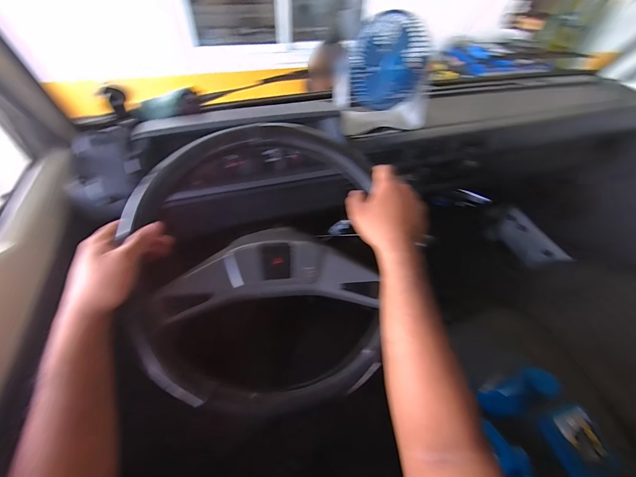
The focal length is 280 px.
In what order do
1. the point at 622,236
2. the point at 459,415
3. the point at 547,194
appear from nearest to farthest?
1. the point at 459,415
2. the point at 622,236
3. the point at 547,194

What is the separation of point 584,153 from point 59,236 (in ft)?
5.364

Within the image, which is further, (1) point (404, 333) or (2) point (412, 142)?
(2) point (412, 142)

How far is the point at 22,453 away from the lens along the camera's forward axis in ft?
0.860

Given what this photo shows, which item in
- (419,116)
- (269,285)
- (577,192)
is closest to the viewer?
(269,285)

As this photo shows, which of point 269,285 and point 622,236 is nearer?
point 269,285

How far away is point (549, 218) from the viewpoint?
1.245 m

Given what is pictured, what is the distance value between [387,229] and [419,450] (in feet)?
0.836

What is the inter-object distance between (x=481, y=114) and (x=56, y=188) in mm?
940

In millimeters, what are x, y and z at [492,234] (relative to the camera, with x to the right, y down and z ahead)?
(915, -20, 1486)

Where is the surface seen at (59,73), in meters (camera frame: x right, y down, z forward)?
(-1.055, -0.672, 1.153)

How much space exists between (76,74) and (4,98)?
40.89 inches

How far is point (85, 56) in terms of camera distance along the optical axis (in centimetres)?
126.3

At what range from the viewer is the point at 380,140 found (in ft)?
2.040

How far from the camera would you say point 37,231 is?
1.440ft

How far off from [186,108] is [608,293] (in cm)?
144.9

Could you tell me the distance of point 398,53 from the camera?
0.592 m

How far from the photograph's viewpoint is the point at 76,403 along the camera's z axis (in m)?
0.294

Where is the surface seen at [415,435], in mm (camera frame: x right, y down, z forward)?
(108, 218, 312)

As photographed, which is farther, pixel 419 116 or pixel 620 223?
pixel 620 223

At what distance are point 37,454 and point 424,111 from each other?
82.4cm

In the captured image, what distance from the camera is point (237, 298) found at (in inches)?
15.83

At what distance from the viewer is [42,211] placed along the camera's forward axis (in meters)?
0.457
